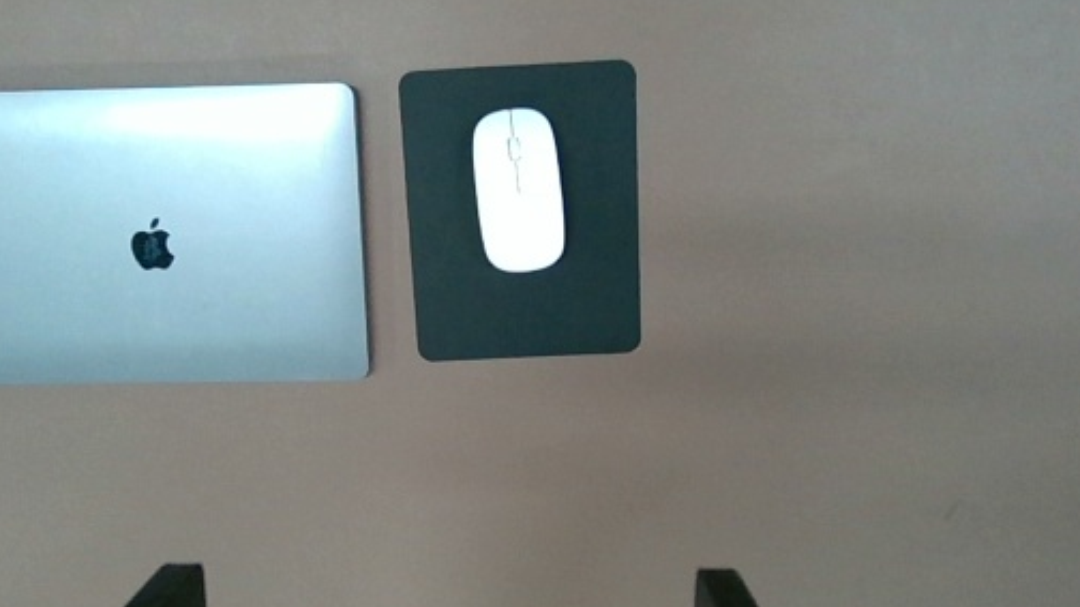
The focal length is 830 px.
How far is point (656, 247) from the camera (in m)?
0.60
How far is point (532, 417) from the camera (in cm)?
62.5
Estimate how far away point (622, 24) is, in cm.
56.7
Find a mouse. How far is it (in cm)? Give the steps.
Location: (519, 191)
Endpoints: (510, 110), (527, 270)
Size in the image = √((527 - 510)² + (270 - 110)²) = 161 px
Physical size ≈ 11.0 cm
Depth = focal length × physical size / size in the image = 830 × 11.0 / 161 = 56.7 cm
